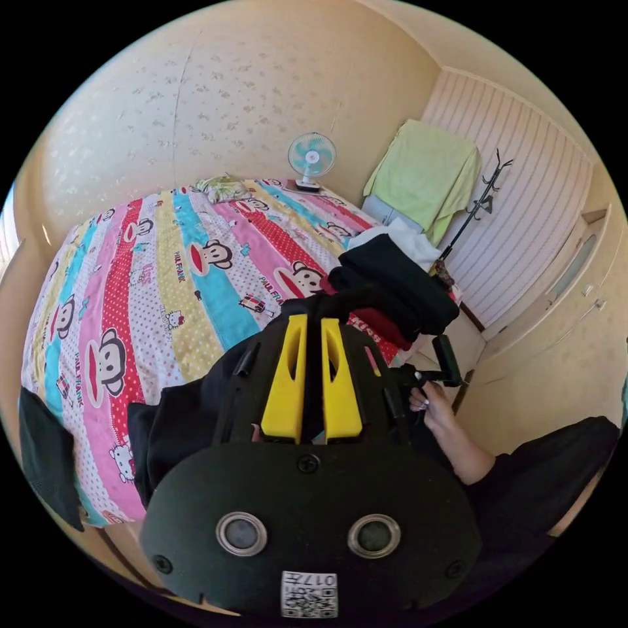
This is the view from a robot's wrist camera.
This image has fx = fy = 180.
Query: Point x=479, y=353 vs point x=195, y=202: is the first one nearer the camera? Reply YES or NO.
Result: NO
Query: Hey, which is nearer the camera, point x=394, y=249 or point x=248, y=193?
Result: point x=394, y=249
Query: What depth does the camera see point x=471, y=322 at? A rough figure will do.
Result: 2059 mm
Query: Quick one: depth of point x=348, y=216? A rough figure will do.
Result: 1143 mm
